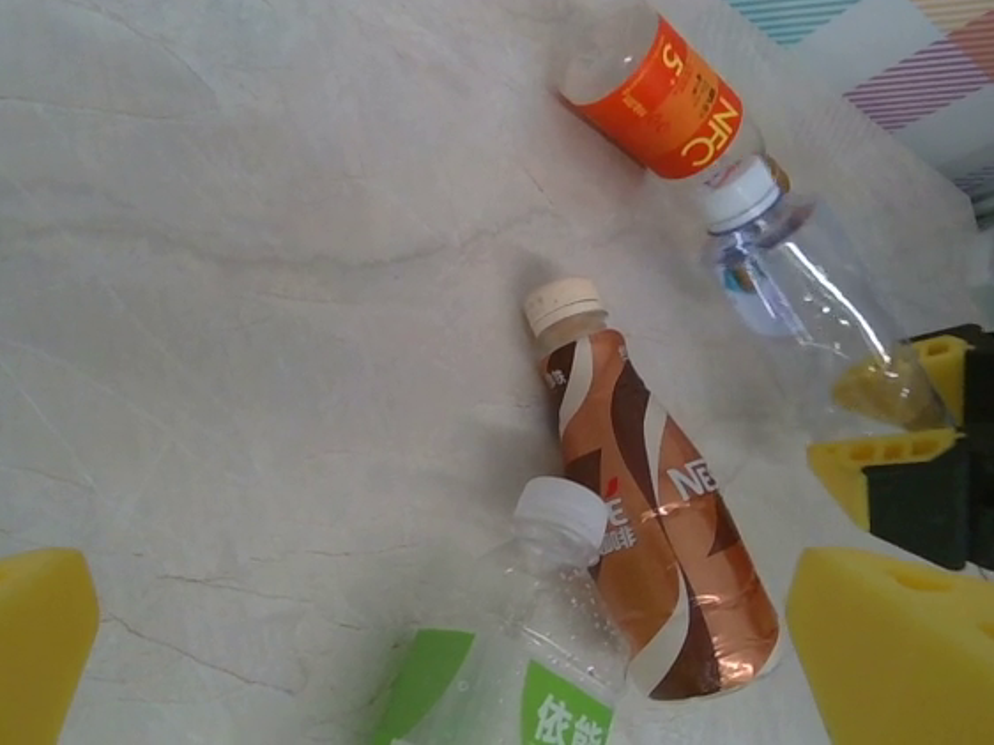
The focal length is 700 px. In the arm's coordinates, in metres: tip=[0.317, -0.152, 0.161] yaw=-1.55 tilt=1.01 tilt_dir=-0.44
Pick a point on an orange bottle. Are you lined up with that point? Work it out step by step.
Orange bottle: at (667, 94)
Going straight down, the gripper lands at: (157, 603)
Error right in the image ≈ 0.188 m
Error up in the image ≈ 0.227 m
Image right, in the arm's axes = (cos(yaw), sin(yaw)) = (cos(-1.55), sin(-1.55)) = (0.021, -1.000)
Image up, in the arm's axes = (-sin(yaw), cos(yaw)) = (1.000, 0.021)
Move = error right × image right + error up × image up = 0.188 × (0.021, -1.000) + 0.227 × (1.000, 0.021) = (0.231, -0.183) m
Target = tip + move = (0.317, -0.152) + (0.231, -0.183) = (0.548, -0.335) m
Length of the move = √(0.231² + (-0.183)²) = 0.295 m
Lined up (within 0.02 m)? 0.295 ≥ 0.02, so no
